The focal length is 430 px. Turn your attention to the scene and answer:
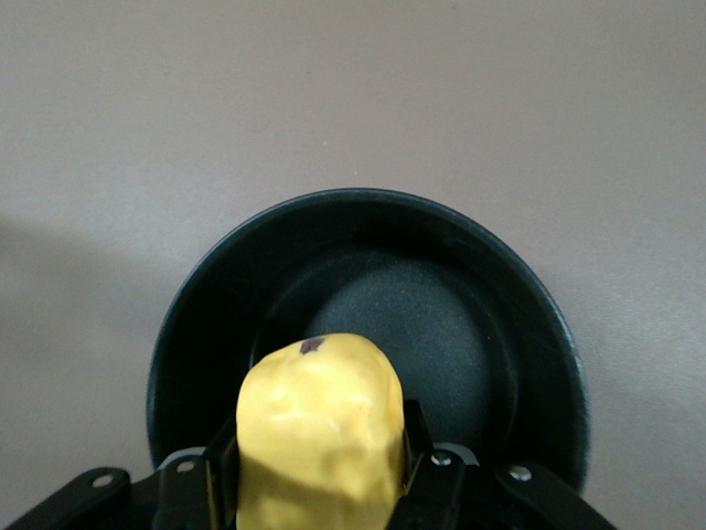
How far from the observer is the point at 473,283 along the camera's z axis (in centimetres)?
23.1

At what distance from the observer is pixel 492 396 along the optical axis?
228 mm

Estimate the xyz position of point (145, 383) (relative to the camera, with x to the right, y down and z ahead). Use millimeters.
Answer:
(-138, 76, 278)

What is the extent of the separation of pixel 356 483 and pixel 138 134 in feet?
0.934

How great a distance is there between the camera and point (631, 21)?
9.44 inches

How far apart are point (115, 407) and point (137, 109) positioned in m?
0.207

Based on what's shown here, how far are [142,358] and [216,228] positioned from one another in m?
0.099

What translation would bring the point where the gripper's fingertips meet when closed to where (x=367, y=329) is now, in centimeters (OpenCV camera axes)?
(1.8, -2.3, 8.5)

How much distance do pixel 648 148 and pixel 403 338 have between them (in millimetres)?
169

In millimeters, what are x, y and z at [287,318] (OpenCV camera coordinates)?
(-41, 31, 259)

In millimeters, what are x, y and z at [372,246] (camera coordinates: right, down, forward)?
(9, -11, 246)

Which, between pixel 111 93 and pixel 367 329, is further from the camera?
pixel 111 93

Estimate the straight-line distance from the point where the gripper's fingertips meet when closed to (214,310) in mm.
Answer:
85

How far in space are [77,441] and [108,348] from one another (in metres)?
0.064

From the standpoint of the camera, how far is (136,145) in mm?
300

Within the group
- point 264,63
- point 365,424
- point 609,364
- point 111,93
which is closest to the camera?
point 365,424

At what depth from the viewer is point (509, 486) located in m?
0.104

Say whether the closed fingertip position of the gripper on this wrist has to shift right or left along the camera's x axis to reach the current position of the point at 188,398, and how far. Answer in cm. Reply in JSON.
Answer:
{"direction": "left", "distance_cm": 7.1}

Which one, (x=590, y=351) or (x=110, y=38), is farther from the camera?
(x=110, y=38)

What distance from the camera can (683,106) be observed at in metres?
0.229

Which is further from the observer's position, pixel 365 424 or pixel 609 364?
pixel 609 364

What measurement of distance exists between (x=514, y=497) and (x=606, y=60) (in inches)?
9.64

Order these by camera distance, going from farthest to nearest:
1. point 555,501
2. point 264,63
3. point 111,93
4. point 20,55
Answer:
point 20,55
point 111,93
point 264,63
point 555,501

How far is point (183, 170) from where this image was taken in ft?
0.948

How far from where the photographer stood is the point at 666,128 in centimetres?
22.9

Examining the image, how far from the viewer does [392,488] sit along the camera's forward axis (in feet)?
0.395

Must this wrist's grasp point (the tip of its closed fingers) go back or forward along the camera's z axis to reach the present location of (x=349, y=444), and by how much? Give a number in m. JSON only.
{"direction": "back", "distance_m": 0.046}
